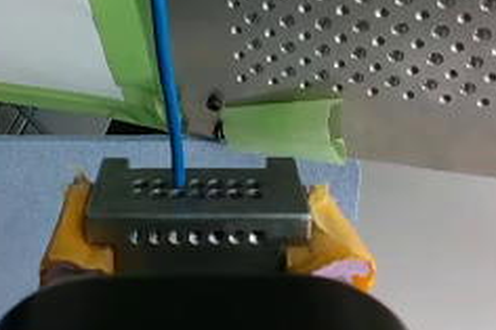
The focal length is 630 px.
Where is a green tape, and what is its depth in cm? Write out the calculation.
Position in the image: (293, 127)
Edge pixels: (223, 131), (339, 131)
Apparent size = 339 - 223 = 116 px
Real size ≈ 7.8 cm
Distance = focal length × real size / apparent size = 630 × 7.8 / 116 = 42.4 cm
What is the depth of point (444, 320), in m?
0.81
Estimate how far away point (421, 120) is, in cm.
38.8
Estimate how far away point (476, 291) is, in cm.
74.1
